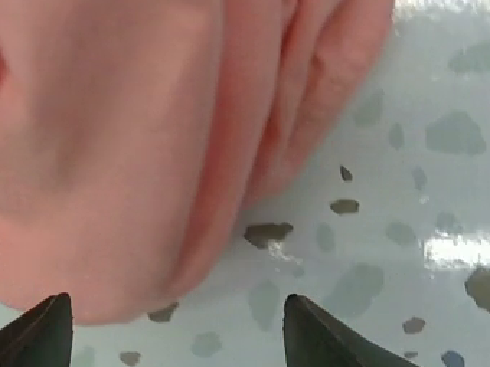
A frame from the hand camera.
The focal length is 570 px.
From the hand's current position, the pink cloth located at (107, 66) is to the left.
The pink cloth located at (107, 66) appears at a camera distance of 0.15 m.
